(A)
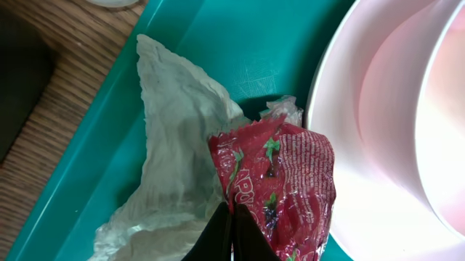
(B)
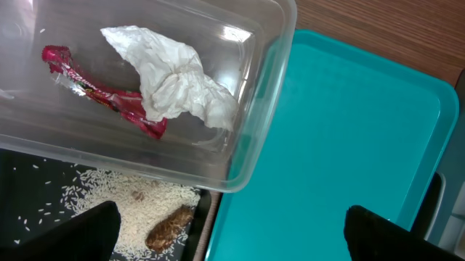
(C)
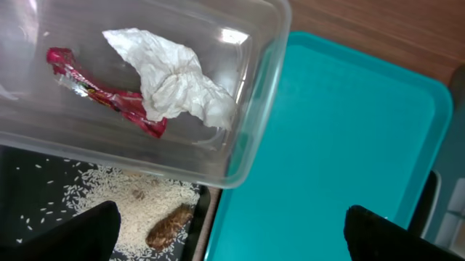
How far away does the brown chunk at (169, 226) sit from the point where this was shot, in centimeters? 30.4 centimeters
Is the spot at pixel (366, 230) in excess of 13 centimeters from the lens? no
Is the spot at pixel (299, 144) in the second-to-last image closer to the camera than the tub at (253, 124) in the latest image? no
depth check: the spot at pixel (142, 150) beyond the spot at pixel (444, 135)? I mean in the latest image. no
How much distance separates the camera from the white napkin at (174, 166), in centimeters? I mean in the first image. 10.9 centimeters
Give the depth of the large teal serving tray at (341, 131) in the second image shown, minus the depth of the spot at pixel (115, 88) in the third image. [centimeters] 4.7 centimeters
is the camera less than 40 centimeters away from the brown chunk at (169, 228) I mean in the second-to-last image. yes
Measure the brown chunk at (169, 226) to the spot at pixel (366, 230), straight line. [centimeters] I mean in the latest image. 27.3 centimeters
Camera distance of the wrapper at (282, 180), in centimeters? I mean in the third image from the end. 9.5 centimeters
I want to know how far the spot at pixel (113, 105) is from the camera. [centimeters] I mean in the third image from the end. 10.3 centimeters
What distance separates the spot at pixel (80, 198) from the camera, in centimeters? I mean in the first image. 11.3 centimeters
